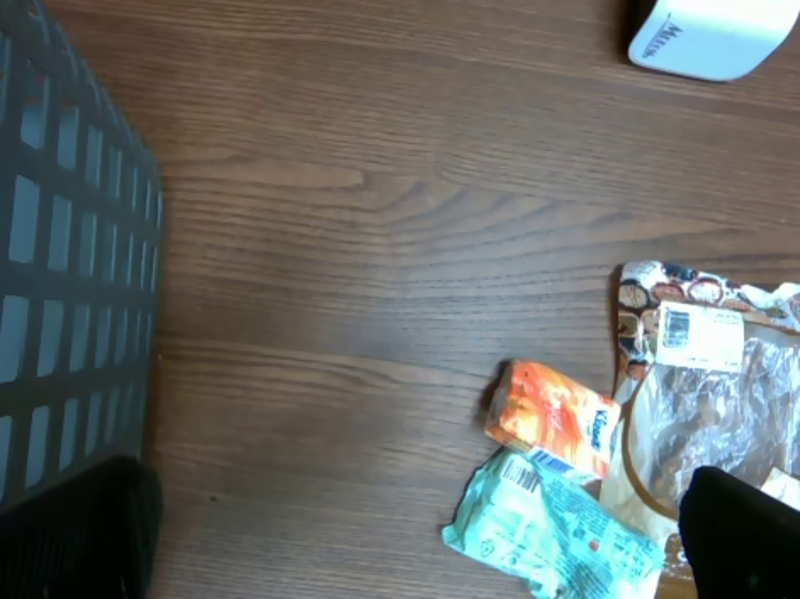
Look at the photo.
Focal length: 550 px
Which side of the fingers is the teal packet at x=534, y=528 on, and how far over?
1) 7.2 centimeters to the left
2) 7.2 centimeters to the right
2) 7.2 centimeters to the right
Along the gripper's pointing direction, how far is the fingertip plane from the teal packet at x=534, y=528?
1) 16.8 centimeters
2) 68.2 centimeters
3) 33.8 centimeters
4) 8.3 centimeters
1) 16.8 centimeters
